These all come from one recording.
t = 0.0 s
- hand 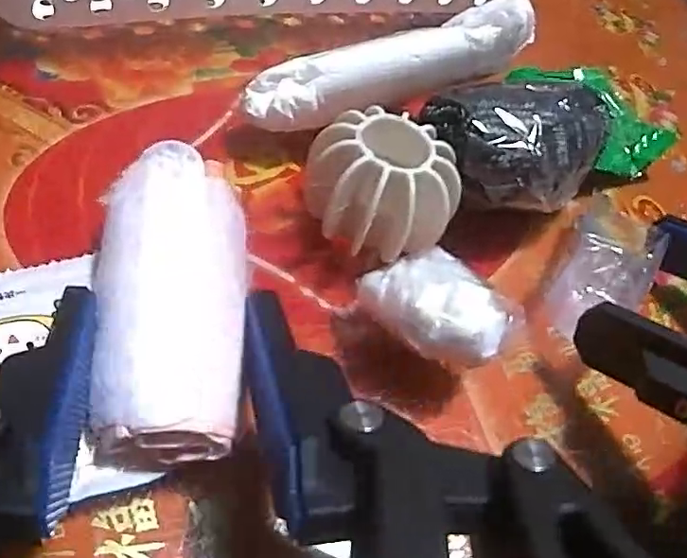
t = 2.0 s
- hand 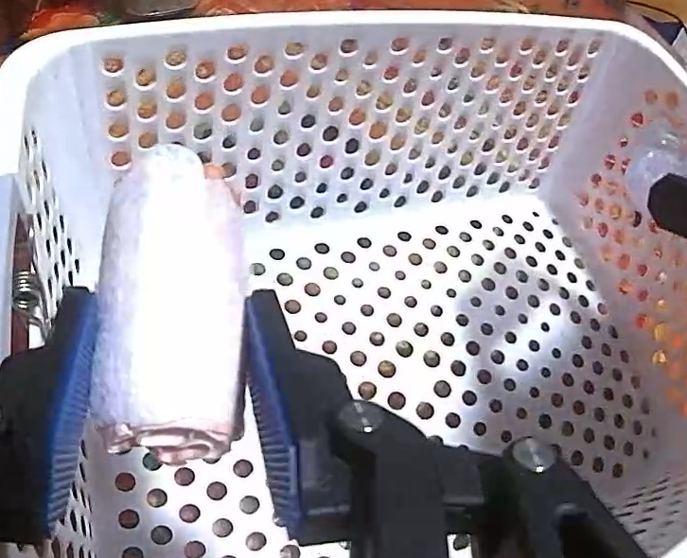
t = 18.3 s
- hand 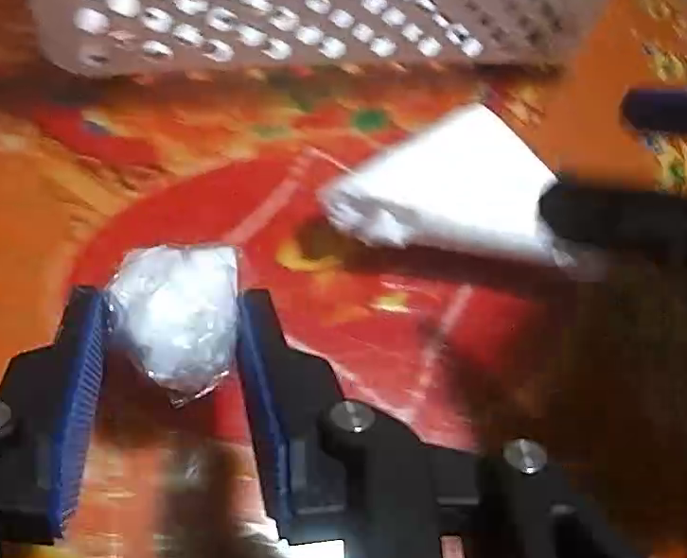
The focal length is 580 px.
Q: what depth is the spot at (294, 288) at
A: 0.174 m.
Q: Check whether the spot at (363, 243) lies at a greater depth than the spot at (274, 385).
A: Yes.
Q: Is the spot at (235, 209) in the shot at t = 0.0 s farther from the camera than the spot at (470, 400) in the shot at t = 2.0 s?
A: No.
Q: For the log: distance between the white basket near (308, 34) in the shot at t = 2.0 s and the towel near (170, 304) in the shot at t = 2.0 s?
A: 0.135 m.
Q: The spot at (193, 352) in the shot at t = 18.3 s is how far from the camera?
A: 0.106 m.
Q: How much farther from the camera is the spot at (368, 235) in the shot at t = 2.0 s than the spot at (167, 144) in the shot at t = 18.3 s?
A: 0.102 m.
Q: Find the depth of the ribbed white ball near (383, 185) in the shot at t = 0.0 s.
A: 0.140 m.
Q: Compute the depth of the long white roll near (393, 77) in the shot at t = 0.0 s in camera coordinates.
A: 0.169 m.
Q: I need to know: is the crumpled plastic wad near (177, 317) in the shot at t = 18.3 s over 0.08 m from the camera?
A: Yes.
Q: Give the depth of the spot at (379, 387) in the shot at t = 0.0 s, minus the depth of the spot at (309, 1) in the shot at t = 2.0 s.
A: -0.288 m.
